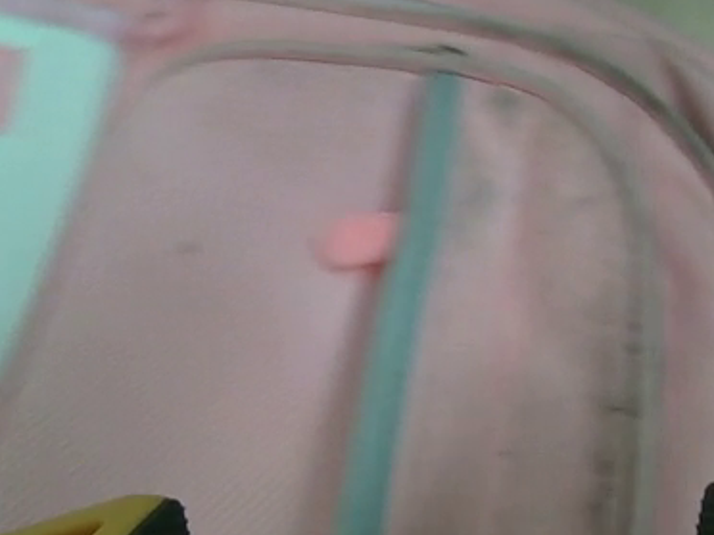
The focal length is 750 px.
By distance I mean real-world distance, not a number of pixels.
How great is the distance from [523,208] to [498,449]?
0.170 feet

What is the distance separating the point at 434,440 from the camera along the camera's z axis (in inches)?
5.94

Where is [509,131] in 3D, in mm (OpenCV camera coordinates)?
(35, -31, 168)

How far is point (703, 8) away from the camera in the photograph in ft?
0.790

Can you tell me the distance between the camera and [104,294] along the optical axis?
0.607ft

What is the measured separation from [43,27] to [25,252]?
6.7 centimetres

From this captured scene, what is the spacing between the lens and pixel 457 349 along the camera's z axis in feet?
0.512

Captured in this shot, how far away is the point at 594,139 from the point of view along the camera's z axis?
0.167 metres

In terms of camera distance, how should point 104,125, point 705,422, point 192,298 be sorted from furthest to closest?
1. point 104,125
2. point 192,298
3. point 705,422

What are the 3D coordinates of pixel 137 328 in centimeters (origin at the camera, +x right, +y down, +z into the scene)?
(-5.1, 1.4, 18.0)

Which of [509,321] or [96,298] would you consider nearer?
[509,321]

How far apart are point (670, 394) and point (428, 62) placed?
0.097 metres

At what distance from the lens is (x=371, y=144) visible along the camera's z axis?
0.590 ft

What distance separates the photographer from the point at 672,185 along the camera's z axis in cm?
17.2

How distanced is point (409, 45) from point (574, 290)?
0.084 m

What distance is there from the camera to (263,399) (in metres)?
0.166

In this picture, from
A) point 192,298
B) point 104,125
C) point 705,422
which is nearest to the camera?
point 705,422

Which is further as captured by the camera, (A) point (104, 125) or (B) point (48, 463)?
(A) point (104, 125)

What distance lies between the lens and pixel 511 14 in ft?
0.686

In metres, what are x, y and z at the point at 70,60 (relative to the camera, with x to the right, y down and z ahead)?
(-0.081, -0.059, 0.218)

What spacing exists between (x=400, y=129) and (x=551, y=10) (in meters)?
0.068

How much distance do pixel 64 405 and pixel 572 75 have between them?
0.148 metres

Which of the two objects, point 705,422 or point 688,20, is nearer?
point 705,422
